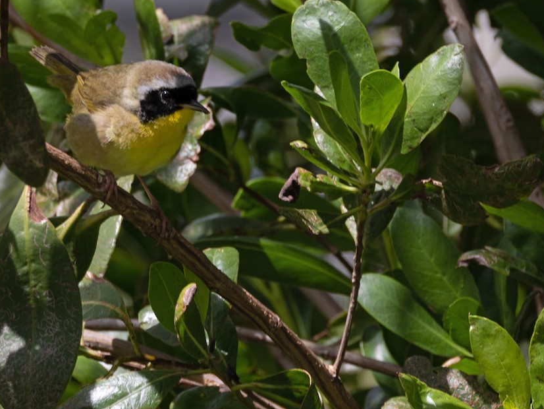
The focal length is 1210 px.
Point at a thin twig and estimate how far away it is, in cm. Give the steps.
Pixel: (352, 291)
Edge pixels: (338, 373), (365, 212)
Apparent size = √((365 - 338)² + (373 - 212)²) = 163 px
Actual size ≈ 6.7 cm
Depth = focal length × actual size / apparent size = 1210 × 6.7 / 163 = 49.7 cm
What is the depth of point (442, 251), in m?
0.560
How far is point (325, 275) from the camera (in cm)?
61.9
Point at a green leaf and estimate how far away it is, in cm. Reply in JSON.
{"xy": [31, 317], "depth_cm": 48.5}
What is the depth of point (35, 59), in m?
0.677
